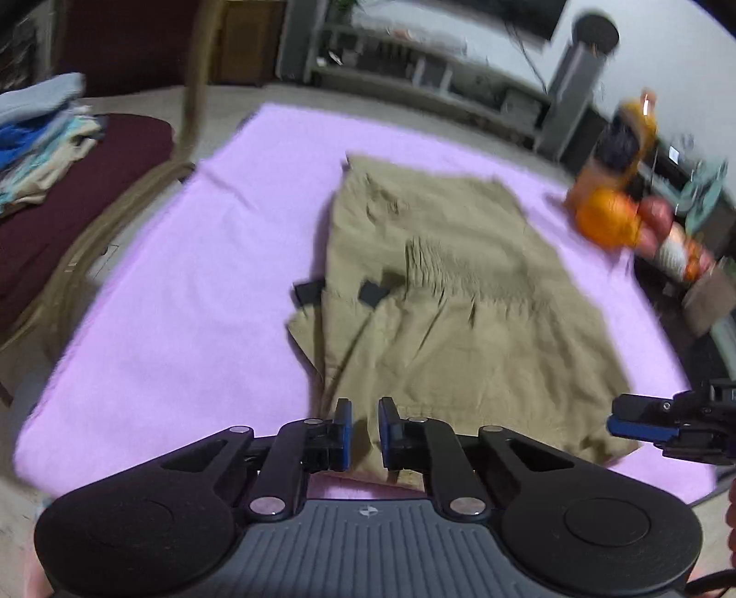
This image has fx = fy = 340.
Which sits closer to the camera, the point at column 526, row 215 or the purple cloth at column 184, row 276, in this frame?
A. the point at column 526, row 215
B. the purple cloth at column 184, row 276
B
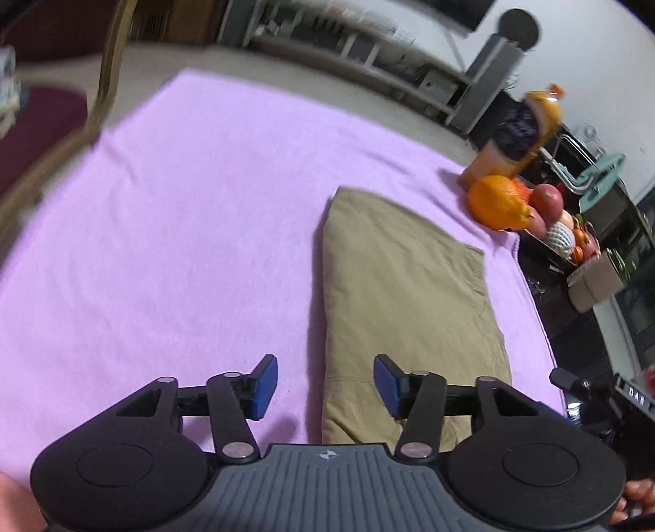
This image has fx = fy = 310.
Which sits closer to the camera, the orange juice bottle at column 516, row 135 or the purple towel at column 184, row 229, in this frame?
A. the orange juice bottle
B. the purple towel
B
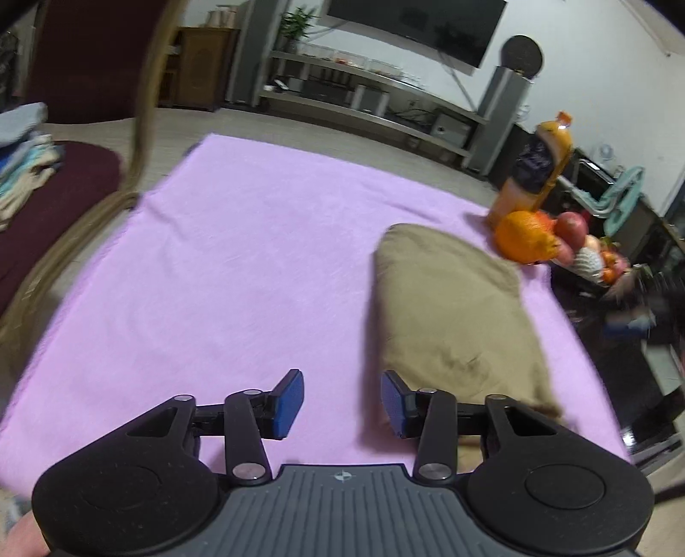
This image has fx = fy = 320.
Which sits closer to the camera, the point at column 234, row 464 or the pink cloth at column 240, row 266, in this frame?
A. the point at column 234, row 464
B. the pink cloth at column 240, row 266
A
